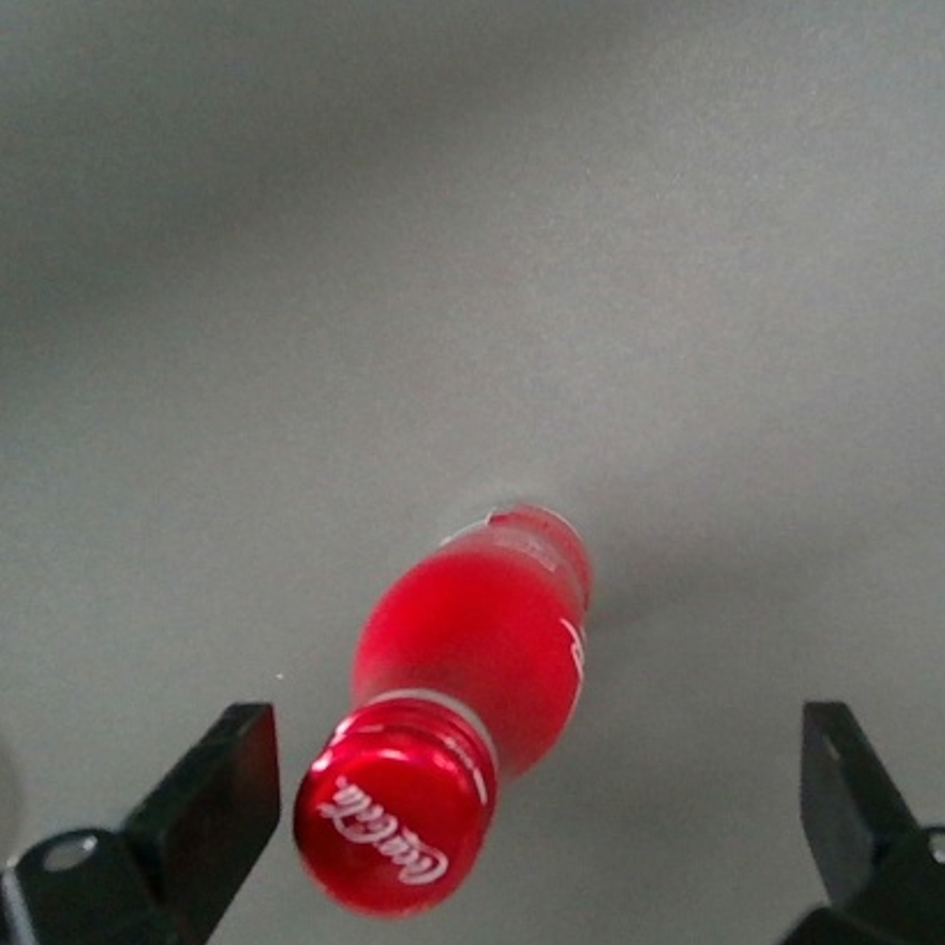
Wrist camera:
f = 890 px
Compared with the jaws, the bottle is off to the left.
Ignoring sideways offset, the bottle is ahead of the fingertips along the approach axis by 0.7 cm.
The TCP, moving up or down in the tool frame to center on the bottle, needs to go 0.8 cm up.
